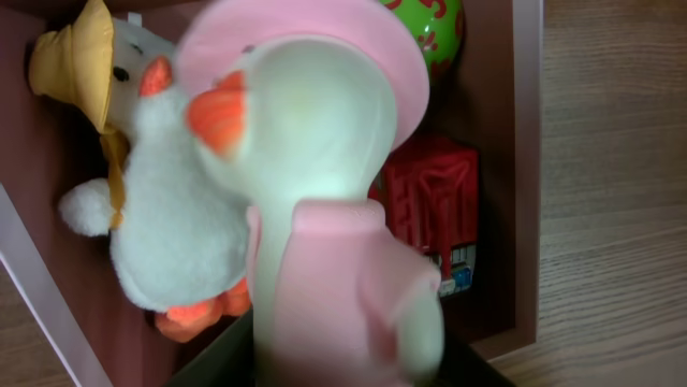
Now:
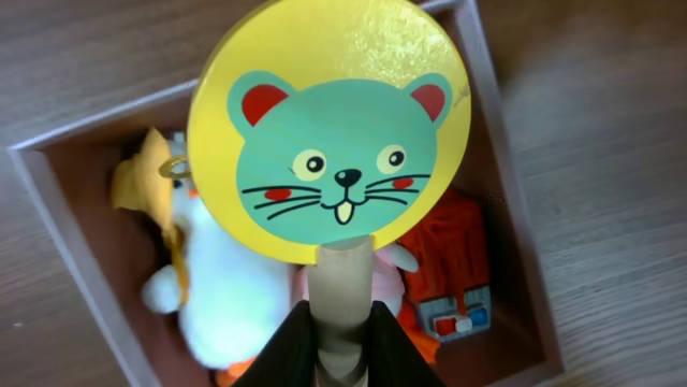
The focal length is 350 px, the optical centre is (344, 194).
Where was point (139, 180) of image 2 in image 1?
[69, 59]
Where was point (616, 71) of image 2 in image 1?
[627, 44]
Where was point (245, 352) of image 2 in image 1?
[188, 293]
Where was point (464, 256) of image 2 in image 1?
[456, 211]
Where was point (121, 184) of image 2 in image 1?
[44, 64]
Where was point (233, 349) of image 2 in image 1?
[174, 290]
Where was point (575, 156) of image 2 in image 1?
[569, 129]
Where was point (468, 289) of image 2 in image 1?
[455, 247]
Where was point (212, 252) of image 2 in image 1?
[159, 168]
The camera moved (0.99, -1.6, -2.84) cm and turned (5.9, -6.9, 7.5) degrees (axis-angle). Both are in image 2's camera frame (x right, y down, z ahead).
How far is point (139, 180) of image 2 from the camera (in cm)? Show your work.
Same point in image 1: (69, 59)
Lens distortion: small
Corrected for the turn = (69, 59) rotated by (-5.9, 6.9, -7.5) degrees = (127, 138)
Disparity in y = 138 - 180 = -42 px
Pixels from centre = 138 - 194 = -56 px
Depth = (focal length · move down - pixels from centre · move ahead) / disparity = (350 · (-1.6) - (-56) · (-2.84)) / (-42) = (-560 - 159.04) / (-42) = -719.04 / (-42) = 17.1 cm
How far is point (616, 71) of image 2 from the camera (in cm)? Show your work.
Same point in image 1: (627, 44)
Lens distortion: small
Corrected for the turn = (627, 44) rotated by (-5.9, 6.9, -7.5) degrees = (666, 31)
Disparity in x = 666 - 616 = 50 px
Pixels from centre = 666 - 344 = 322 px
Depth = (focal length · move right - pixels from centre · move ahead) / disparity = (350 · 0.99 - 322 · (-2.84)) / 50 = (346.5 - (-914.48)) / 50 = 1260.98 / 50 = 25.2 cm
